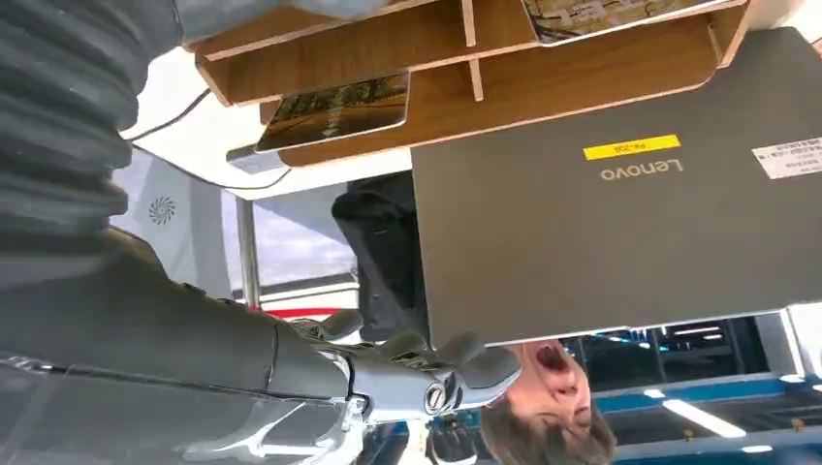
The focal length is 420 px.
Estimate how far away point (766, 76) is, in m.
0.340
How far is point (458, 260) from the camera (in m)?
0.307
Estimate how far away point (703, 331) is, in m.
5.283
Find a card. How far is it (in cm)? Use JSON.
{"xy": [337, 108], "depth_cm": 15.2}
